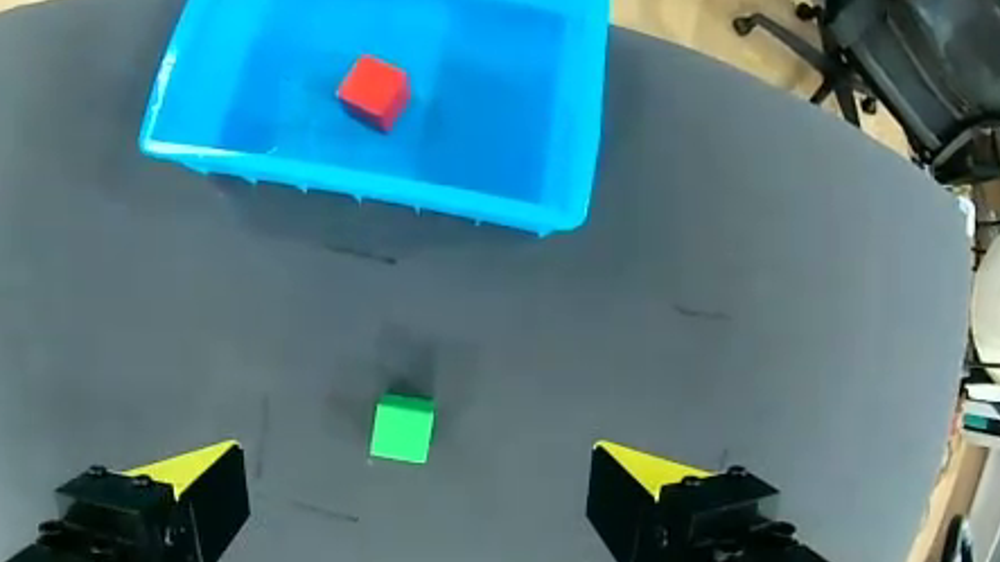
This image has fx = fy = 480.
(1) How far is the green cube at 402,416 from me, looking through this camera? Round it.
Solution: 24 centimetres
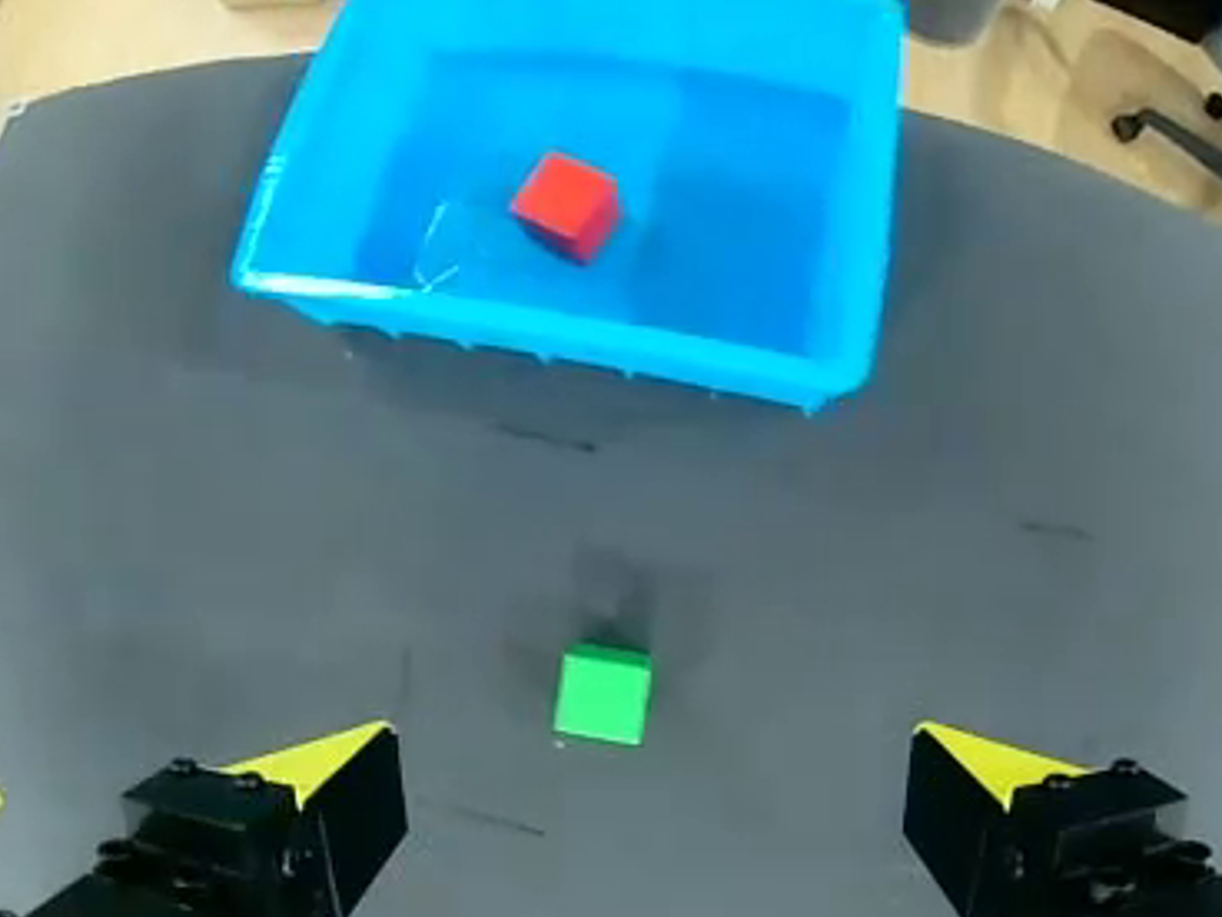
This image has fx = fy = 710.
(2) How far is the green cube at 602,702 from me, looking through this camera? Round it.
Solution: 24 centimetres
